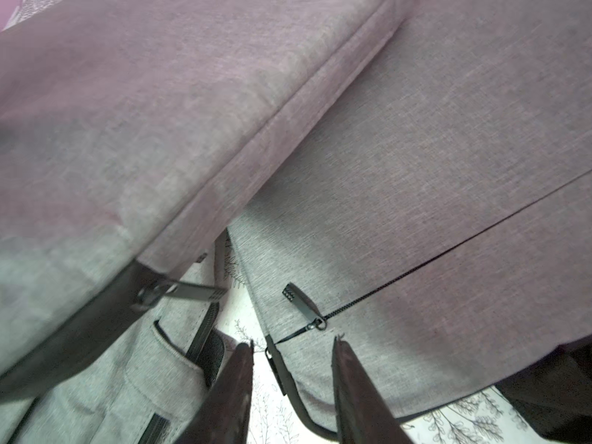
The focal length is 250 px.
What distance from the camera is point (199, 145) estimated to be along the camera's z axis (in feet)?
0.30

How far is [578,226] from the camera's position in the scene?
5.37 inches

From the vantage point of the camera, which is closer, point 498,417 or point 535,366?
point 535,366

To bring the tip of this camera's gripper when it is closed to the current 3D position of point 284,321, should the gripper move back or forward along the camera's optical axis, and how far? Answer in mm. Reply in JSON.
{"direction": "forward", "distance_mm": 72}

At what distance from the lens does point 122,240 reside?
0.08m

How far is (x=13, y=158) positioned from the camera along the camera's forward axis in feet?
0.32

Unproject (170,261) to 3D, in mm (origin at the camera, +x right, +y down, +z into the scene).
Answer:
(-46, 13, 91)

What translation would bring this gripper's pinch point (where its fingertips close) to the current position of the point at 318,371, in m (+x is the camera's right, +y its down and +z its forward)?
(0.016, 0.039, 0.064)

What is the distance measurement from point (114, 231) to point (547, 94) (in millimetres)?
233

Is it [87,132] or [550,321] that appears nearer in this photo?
[87,132]

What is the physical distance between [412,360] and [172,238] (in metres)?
0.14

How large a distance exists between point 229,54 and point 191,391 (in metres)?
0.21

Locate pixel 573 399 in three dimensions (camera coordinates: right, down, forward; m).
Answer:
(0.138, 0.082, 0.128)

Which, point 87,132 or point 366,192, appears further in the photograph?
point 366,192

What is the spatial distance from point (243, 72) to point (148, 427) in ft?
0.75

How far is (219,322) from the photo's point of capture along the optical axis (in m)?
0.21

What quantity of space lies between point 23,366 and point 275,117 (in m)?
0.11

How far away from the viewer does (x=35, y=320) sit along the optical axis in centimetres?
7.0

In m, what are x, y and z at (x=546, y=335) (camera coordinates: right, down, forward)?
(0.129, 0.055, 0.133)

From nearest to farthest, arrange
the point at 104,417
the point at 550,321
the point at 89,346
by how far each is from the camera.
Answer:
the point at 89,346, the point at 550,321, the point at 104,417

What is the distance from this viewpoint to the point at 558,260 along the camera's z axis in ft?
0.45

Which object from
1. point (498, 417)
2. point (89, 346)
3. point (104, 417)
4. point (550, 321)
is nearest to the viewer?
point (89, 346)

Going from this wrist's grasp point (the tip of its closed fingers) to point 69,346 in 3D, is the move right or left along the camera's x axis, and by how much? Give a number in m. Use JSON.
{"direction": "left", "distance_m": 0.069}

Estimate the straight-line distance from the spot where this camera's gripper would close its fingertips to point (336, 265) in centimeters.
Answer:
7.7

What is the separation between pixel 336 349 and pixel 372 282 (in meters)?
0.07

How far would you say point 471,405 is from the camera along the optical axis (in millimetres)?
160

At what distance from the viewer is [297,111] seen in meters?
0.11
